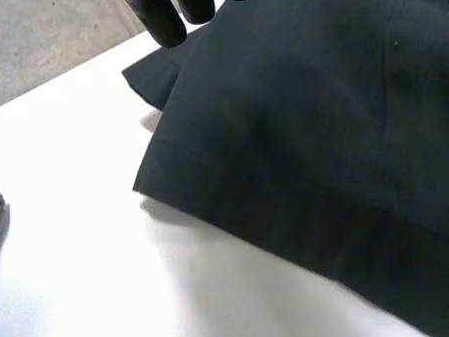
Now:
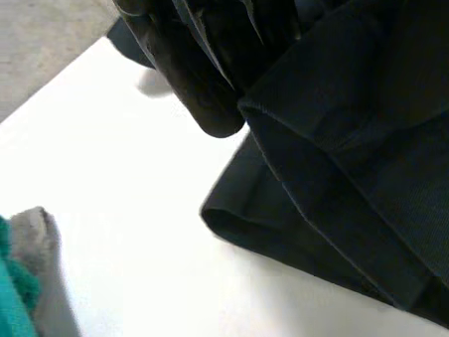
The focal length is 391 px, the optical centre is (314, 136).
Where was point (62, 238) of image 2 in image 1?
[9, 229]
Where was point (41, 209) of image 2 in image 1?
[0, 196]
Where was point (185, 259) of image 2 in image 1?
[135, 269]
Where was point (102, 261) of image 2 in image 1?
[45, 259]
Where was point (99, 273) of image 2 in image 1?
[37, 272]
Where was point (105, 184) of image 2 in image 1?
[74, 180]
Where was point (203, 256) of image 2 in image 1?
[155, 268]
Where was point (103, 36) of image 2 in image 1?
[116, 46]
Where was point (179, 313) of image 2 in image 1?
[111, 328]
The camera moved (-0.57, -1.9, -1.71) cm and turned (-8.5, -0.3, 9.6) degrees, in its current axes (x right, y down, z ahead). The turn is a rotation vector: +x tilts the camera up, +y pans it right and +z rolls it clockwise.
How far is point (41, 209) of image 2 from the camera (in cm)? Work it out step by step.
In image 1: (0, 196)
Lens distortion: too large to triangulate
Estimated depth: about 30.0 cm
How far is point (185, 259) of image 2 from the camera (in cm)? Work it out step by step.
In image 1: (135, 269)
Lens distortion: small
With the camera's turn undone = (135, 269) rotated by (8.5, 0.3, -9.6) degrees = (164, 233)
Shift in y = 233 - 259 = -26 px
Pixels from centre = 233 - 136 = 97 px
Depth = (focal length * move down - pixels from centre * move ahead) / shift = (391 * (-1.9) - 97 * (-1.71)) / (-26) = (-742.9 - (-165.87)) / (-26) = -577.03 / (-26) = 22.2 cm
